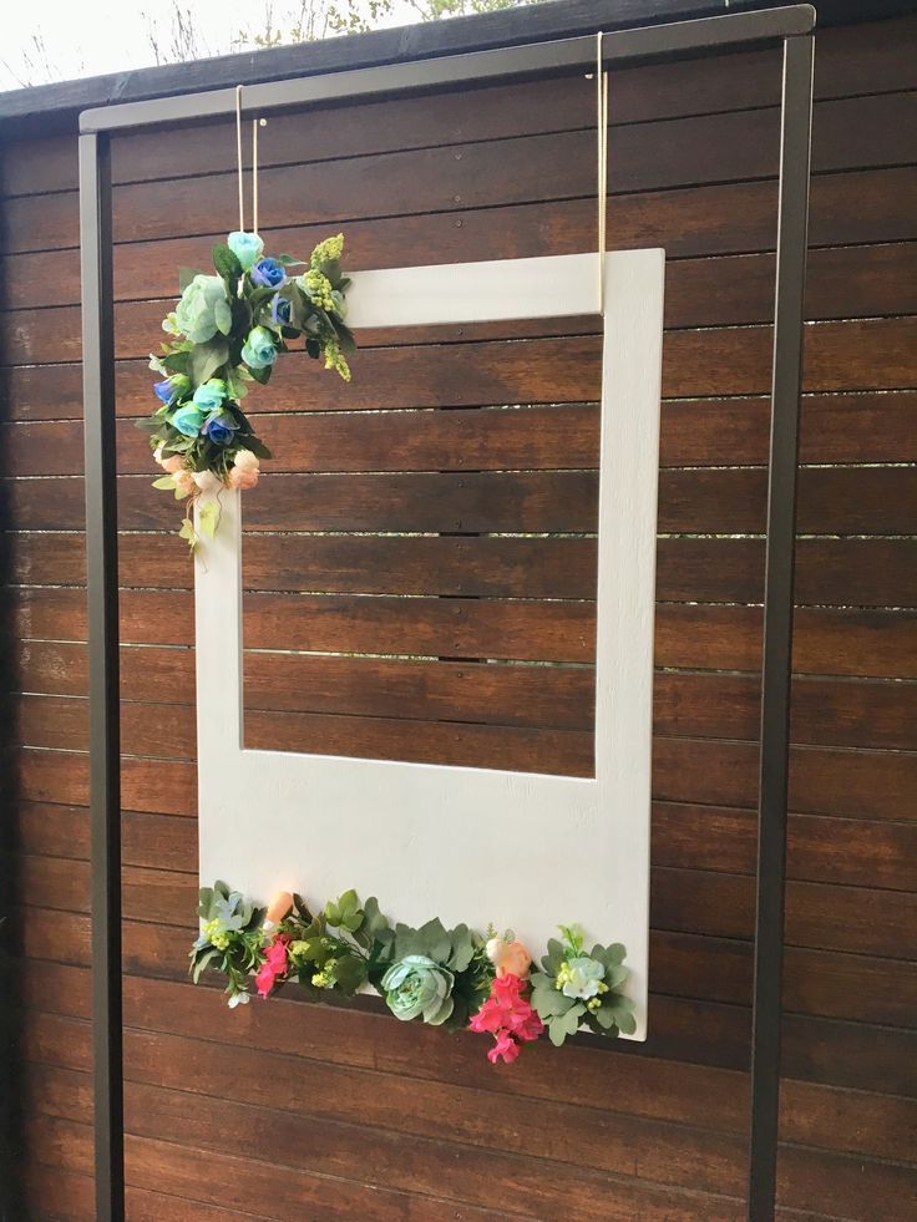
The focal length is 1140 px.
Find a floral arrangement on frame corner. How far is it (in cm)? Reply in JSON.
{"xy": [415, 968], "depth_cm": 154.4}
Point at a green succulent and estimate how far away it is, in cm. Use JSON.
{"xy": [419, 989], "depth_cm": 154.9}
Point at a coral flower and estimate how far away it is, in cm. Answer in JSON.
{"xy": [507, 1018], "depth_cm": 154.8}
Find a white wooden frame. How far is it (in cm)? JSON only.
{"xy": [451, 805], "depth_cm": 155.8}
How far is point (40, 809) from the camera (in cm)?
210.0
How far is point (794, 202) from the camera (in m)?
1.348
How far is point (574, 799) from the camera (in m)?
1.509
